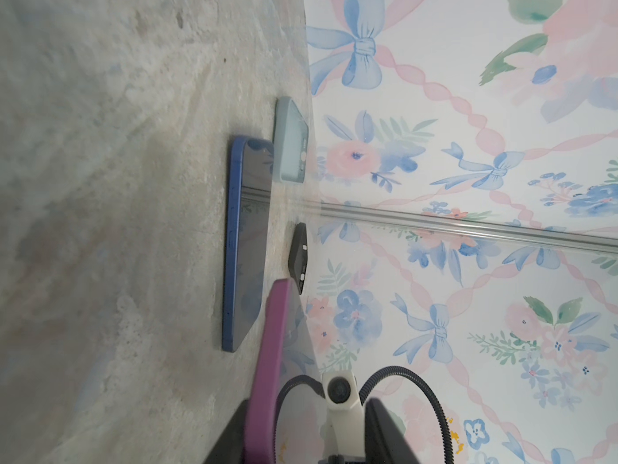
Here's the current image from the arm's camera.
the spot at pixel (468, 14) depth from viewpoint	14.4 inches.
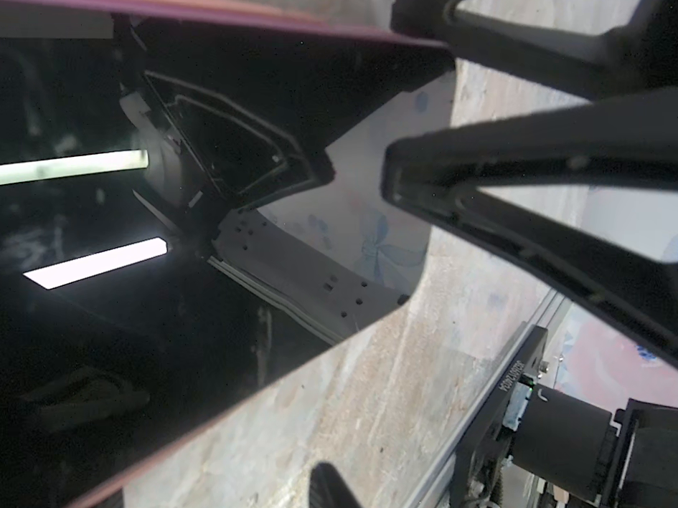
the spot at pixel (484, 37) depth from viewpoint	5.5 inches.
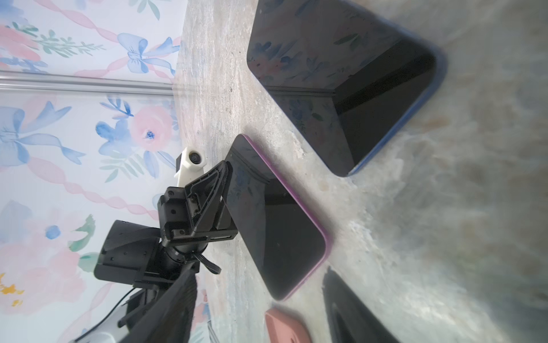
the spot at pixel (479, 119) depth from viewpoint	2.8 inches.
